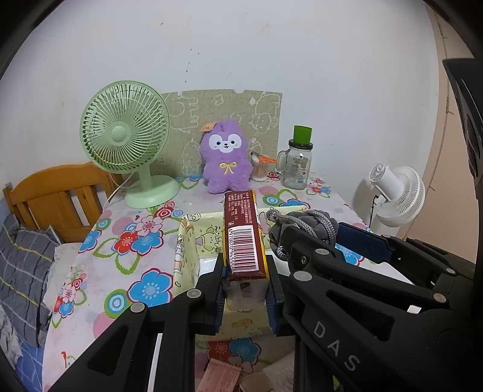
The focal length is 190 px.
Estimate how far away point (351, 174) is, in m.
0.719
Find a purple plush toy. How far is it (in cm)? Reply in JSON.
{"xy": [223, 146], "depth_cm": 48.0}
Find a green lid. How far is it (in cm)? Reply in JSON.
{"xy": [302, 134], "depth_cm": 45.7}
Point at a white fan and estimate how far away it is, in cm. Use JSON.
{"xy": [401, 187], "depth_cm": 55.8}
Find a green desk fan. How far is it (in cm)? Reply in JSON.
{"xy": [124, 123], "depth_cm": 28.1}
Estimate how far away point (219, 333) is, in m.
0.165
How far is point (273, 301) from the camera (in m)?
0.071
